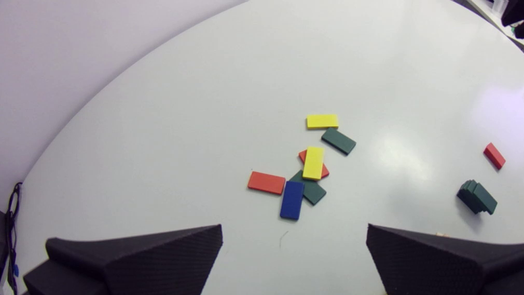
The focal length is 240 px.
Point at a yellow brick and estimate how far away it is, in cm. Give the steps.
Pixel: (320, 121)
Endpoints: (306, 122), (337, 121)
Size in pixels = sqrt((337 - 306)**2 + (122 - 121)**2) = 31 px
True size ~ 4.2 cm
Depth = focal length * true size / size in pixels = 240 * 4.2 / 31 = 32.5 cm
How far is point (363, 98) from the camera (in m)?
0.338
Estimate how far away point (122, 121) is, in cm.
35.9
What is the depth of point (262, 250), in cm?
24.6
